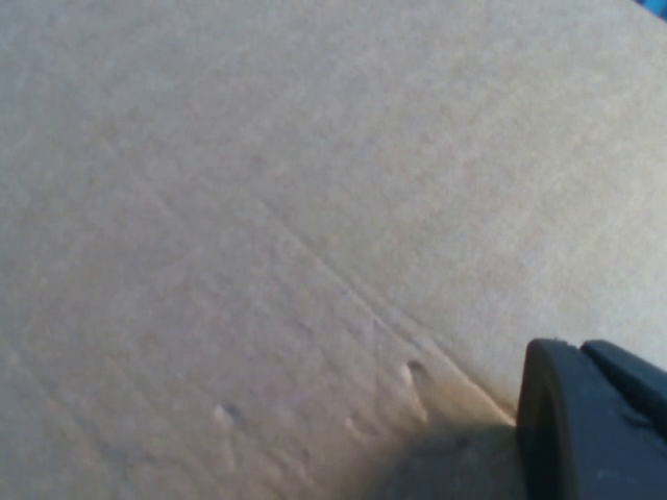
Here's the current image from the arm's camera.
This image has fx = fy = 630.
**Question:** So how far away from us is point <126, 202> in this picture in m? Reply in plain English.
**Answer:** The depth is 0.140 m.

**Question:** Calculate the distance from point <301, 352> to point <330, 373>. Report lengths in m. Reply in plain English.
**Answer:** Just about 0.007 m.

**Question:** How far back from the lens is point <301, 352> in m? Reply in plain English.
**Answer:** That's 0.128 m.

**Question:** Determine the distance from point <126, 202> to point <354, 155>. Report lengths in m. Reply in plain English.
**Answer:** Roughly 0.056 m.

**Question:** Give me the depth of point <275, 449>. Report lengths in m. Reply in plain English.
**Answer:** About 0.117 m.

